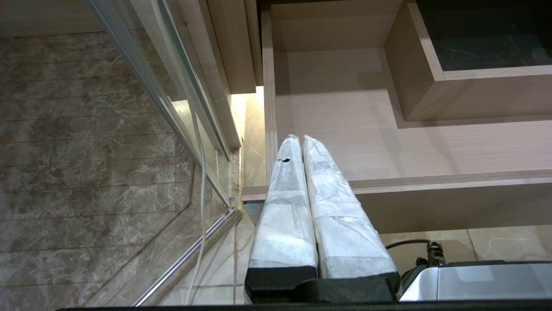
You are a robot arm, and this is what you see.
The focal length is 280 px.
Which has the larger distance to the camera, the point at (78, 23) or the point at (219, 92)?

The point at (78, 23).

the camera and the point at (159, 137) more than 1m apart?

No.

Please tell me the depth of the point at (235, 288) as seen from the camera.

0.597m.

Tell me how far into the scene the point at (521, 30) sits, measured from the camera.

0.647m.

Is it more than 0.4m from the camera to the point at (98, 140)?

Yes.

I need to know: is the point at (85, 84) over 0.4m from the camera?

Yes.

